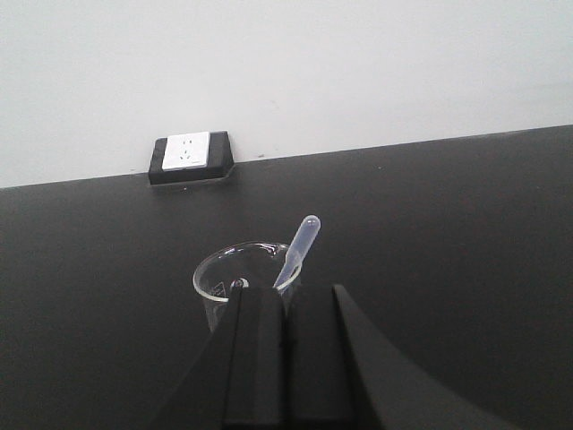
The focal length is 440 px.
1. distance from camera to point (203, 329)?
404 millimetres.
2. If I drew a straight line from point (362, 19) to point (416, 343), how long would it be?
Roughly 588 millimetres in a straight line.
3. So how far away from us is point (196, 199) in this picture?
Maybe 721 millimetres.
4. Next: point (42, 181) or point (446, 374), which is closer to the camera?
It's point (446, 374).
